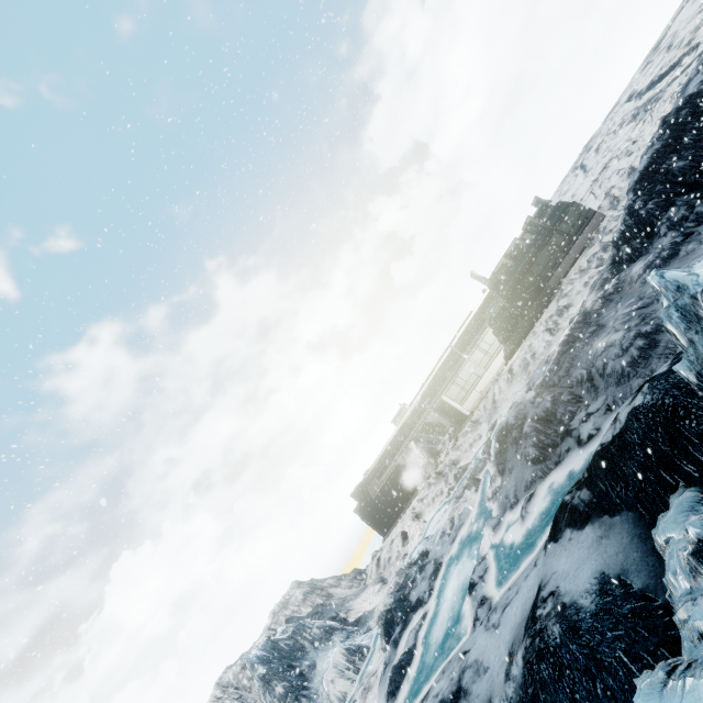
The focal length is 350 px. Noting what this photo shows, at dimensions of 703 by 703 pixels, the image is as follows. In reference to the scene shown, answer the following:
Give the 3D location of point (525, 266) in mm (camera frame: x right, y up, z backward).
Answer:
(13691, 6694, -27641)

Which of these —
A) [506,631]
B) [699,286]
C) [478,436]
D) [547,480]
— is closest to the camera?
[699,286]

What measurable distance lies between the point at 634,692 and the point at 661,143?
2021cm

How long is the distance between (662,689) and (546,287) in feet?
91.5

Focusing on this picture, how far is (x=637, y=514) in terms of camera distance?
6406 millimetres

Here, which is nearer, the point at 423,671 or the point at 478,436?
the point at 423,671

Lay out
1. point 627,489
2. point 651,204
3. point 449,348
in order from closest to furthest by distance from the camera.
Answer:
1. point 627,489
2. point 651,204
3. point 449,348

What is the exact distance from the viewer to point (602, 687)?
512cm

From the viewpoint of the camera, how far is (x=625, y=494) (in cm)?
684

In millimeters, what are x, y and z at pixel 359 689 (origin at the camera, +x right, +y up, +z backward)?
(373, -15300, -15922)

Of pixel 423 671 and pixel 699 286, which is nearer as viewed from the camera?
pixel 699 286

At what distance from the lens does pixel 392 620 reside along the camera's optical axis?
16.4 metres

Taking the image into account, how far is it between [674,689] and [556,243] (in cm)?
2913

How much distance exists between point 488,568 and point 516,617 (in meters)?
3.89

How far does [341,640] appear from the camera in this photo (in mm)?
21984

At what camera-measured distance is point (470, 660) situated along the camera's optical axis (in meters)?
8.84

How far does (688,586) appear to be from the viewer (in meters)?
4.66

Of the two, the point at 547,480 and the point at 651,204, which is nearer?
the point at 547,480

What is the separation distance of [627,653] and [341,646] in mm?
19086

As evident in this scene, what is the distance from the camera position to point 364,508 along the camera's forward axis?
33562 millimetres

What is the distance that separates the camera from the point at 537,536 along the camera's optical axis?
10.7m

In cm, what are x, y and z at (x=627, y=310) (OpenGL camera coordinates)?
(987, 147, -1255)

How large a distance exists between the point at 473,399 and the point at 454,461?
624cm
